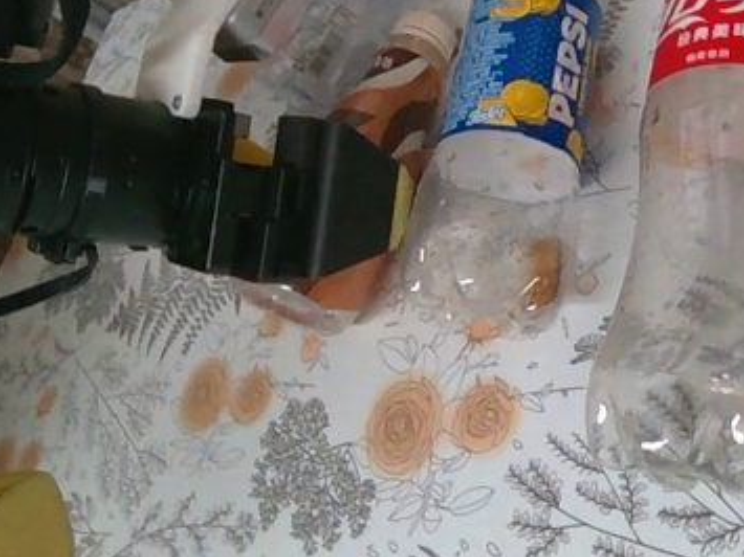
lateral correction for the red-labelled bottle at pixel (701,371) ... Right 0.067m.
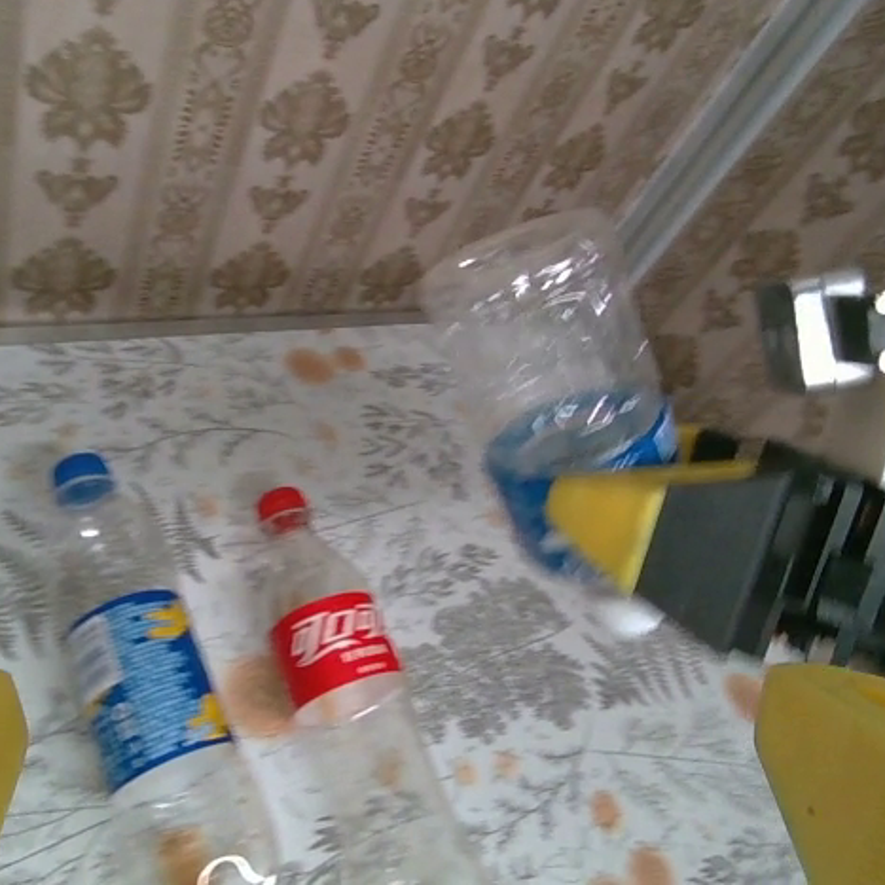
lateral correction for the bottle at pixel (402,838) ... Right 0.012m.
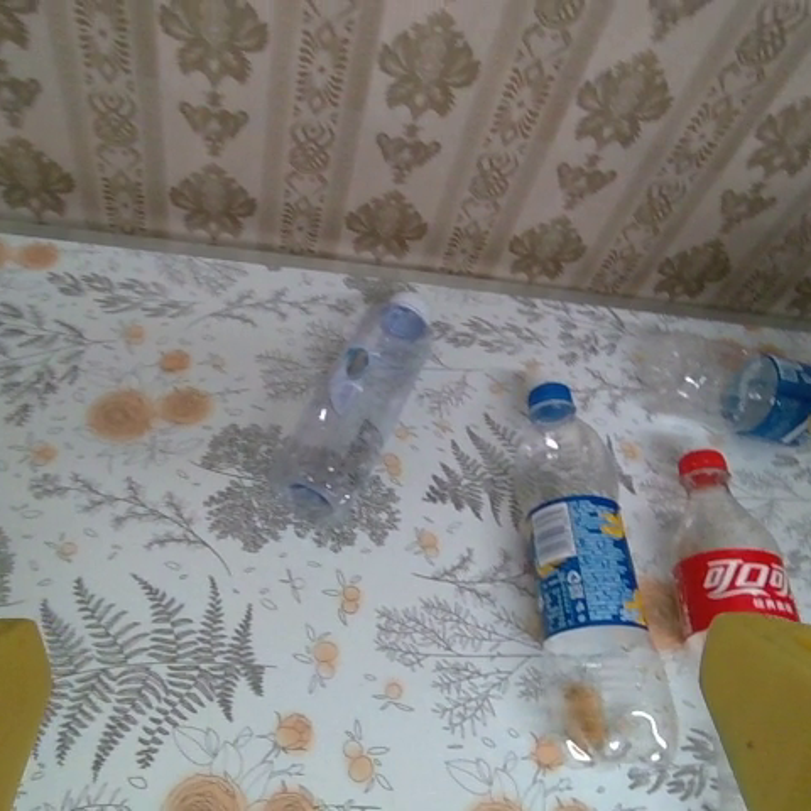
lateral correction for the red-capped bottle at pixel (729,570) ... Right 0.209m.
